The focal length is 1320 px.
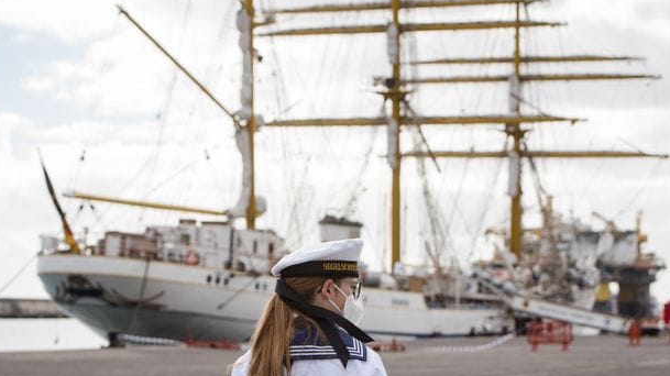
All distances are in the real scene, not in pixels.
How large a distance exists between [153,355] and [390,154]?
32.3 m

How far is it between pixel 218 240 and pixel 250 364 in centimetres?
4395

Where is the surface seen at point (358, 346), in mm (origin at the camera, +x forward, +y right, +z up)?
(4217, 74, -508)

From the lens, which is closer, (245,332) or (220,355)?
(220,355)

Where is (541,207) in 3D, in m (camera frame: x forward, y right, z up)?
(73.21, 11.47, -1.07)

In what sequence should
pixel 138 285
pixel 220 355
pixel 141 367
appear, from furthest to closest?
pixel 138 285 > pixel 220 355 > pixel 141 367

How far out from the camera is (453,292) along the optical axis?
6313cm

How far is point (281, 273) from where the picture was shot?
14.4ft

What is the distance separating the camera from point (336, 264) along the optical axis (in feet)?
14.4

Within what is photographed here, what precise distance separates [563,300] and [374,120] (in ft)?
52.8

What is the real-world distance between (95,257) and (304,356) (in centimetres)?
3950

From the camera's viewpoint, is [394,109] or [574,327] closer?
[394,109]

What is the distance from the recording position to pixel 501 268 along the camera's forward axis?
75274mm

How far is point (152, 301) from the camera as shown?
44040 mm

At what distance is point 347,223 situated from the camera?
54933mm

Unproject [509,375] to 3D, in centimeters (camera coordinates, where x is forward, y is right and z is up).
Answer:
(2244, 297, -319)

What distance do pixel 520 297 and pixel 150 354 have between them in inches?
1402

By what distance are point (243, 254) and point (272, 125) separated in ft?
45.2

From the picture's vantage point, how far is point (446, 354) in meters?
33.9

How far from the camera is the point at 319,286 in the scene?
14.3 ft

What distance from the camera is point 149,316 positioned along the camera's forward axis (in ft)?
145

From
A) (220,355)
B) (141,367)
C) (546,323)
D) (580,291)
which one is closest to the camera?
(141,367)

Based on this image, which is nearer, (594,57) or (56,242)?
(56,242)
